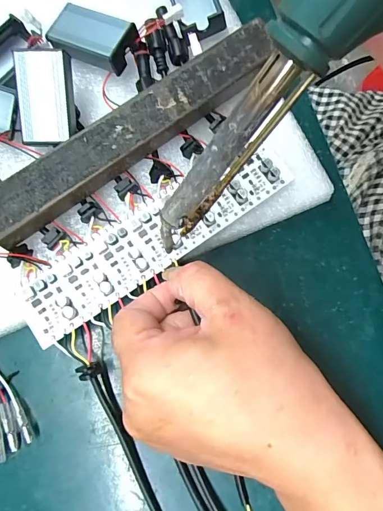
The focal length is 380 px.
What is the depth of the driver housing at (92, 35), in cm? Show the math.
Edges: (46, 32), (126, 65)
Physical size ≈ 5.3 cm
Apparent size = √((126 - 46)² + (65 - 32)²) = 87 px
Depth = focal length · physical size / apparent size = 380 · 5.3 / 87 = 23.1 cm
